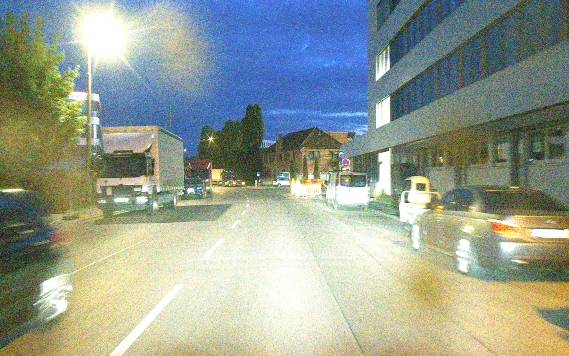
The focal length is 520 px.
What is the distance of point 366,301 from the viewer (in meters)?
6.66

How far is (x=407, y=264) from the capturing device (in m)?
9.66

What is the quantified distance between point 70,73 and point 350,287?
2461 cm

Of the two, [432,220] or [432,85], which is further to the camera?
[432,85]

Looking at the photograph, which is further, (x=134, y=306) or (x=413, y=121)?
(x=413, y=121)

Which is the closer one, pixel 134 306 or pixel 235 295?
pixel 134 306

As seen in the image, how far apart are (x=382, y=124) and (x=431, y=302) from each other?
32.3m

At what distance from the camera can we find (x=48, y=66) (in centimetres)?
2622

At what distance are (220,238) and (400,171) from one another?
19.8 m

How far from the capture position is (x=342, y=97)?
38.7m

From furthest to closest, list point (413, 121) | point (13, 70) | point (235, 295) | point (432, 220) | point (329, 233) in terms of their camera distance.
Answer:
1. point (413, 121)
2. point (13, 70)
3. point (329, 233)
4. point (432, 220)
5. point (235, 295)

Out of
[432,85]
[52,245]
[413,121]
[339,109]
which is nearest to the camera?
[52,245]

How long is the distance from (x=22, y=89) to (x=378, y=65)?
25103 mm

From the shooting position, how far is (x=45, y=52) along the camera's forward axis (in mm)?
24676

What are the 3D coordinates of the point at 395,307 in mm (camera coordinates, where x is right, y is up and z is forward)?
(1374, -1524, 6392)

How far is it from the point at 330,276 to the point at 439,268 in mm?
2293

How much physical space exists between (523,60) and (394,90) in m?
16.8

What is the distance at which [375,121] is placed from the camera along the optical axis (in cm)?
3973

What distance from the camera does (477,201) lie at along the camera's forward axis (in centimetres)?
876

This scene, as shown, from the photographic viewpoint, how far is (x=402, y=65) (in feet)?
104

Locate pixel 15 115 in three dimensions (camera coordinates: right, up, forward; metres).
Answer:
(-12.18, 2.70, 23.56)

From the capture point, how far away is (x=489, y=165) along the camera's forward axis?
21461 mm

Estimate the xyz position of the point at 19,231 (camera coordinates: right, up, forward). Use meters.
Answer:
(-2.58, -0.49, 5.06)
